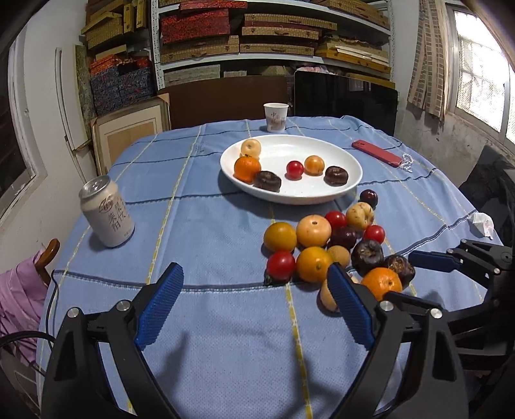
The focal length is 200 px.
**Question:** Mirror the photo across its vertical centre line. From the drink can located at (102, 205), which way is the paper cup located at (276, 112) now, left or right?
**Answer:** Left

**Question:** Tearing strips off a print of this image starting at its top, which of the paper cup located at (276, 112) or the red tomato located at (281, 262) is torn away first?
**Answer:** The paper cup

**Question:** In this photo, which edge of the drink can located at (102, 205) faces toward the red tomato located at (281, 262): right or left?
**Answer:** Right

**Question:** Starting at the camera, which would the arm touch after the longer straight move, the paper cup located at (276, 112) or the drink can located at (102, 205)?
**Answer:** The paper cup

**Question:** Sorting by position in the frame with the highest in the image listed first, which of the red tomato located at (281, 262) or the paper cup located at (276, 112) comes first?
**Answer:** The paper cup

